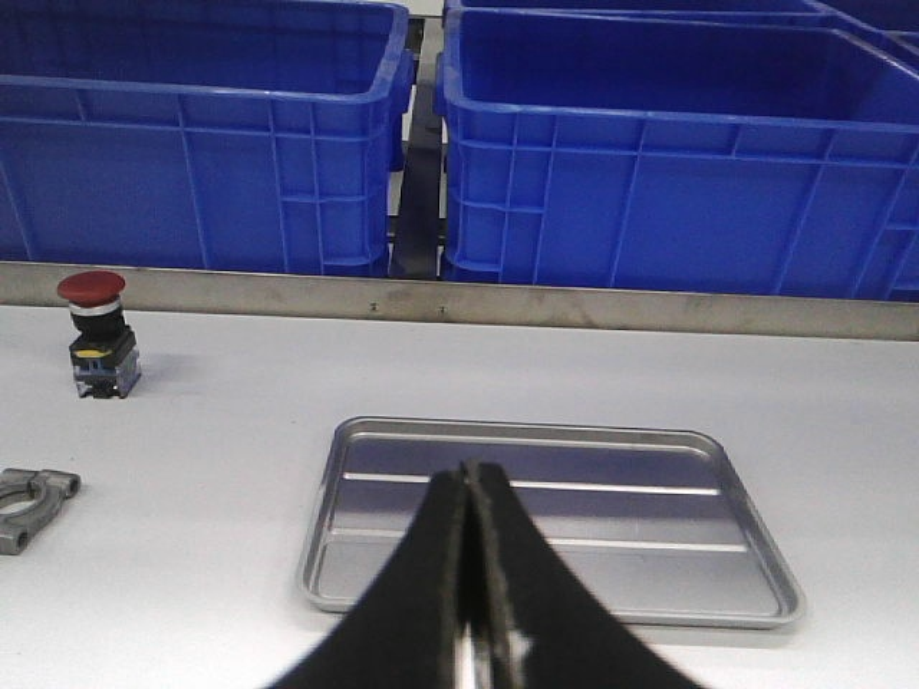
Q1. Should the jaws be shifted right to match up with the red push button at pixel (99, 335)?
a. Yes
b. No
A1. b

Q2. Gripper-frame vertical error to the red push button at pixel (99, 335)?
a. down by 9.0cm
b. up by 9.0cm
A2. a

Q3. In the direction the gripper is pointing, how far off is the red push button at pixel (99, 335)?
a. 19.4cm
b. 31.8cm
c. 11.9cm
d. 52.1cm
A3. b

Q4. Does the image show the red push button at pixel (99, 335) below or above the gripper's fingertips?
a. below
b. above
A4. b

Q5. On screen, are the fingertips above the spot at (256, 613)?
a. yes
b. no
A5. a

